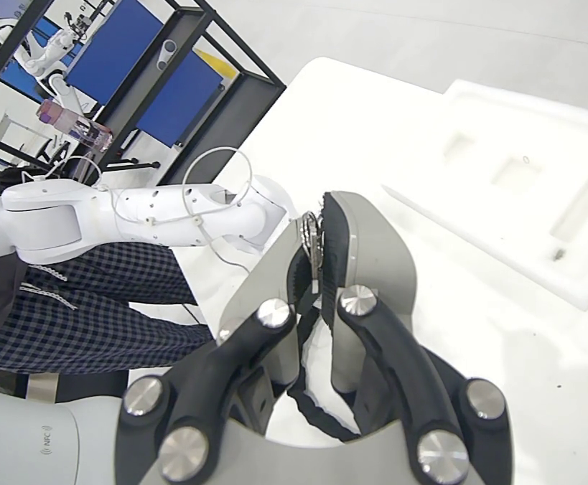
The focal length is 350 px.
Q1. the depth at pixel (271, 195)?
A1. Looks like 48 centimetres.

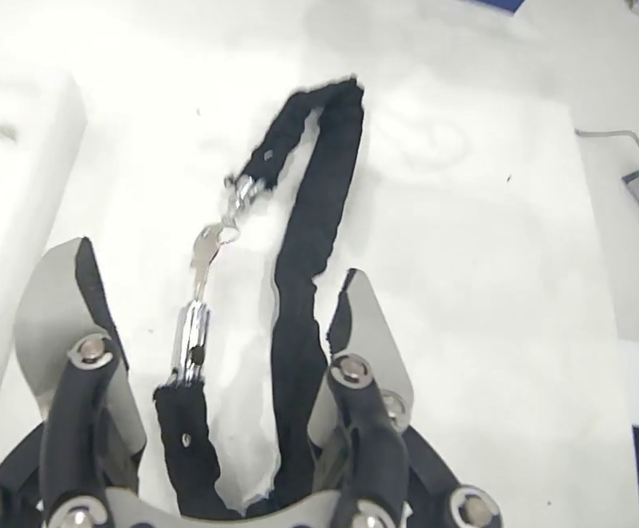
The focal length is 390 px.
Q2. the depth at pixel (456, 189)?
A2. Looks like 33 centimetres.

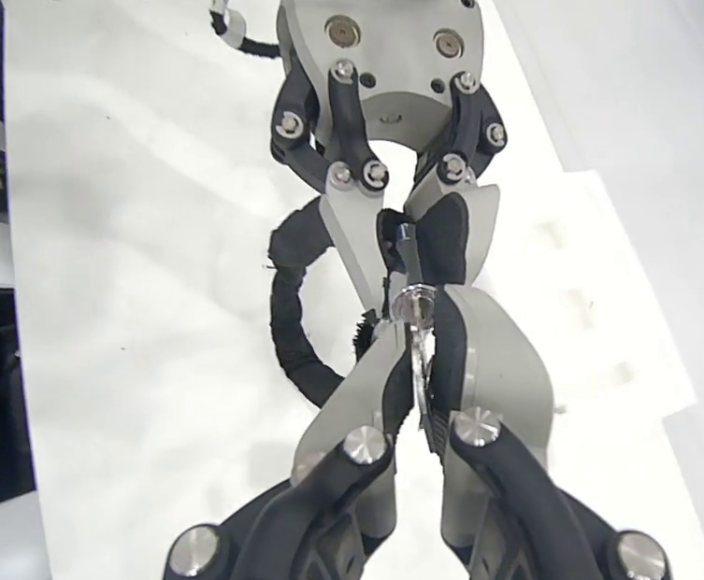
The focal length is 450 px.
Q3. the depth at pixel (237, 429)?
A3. Looks like 40 centimetres.

